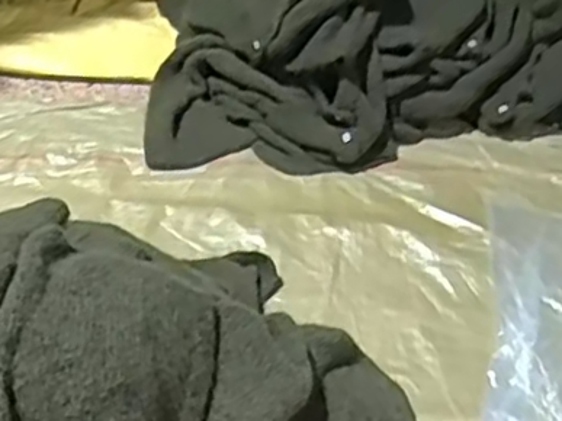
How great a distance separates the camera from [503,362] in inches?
42.17

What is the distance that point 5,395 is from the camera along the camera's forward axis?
549mm

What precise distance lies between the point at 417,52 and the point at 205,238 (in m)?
0.434

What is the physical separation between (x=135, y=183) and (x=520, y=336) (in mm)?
616

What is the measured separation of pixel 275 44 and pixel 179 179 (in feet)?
0.844

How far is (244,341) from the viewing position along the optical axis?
786 millimetres

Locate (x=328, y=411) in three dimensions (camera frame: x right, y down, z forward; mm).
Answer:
(50, 207, 844)

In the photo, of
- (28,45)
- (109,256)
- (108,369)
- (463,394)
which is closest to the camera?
(108,369)

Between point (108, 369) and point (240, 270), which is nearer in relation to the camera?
point (108, 369)

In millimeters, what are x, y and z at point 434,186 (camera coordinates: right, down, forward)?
(245, -37, 1326)

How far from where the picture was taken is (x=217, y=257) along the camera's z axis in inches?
46.07

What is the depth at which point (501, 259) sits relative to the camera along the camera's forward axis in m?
1.194

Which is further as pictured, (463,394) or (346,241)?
(346,241)

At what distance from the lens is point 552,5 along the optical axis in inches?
55.89

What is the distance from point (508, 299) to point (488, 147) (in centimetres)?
31.4

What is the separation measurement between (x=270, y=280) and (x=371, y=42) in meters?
0.417

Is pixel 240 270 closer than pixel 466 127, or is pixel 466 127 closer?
pixel 240 270

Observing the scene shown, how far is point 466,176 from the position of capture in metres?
1.337

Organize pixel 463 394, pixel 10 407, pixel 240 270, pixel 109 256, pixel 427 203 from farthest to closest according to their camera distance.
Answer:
pixel 427 203 > pixel 240 270 > pixel 463 394 > pixel 109 256 > pixel 10 407

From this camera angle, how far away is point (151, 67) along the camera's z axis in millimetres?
1482

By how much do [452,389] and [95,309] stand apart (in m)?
0.562

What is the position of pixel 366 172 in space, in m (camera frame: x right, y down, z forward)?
(0.136, -0.060, 1.328)

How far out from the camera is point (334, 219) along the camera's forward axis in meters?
1.264
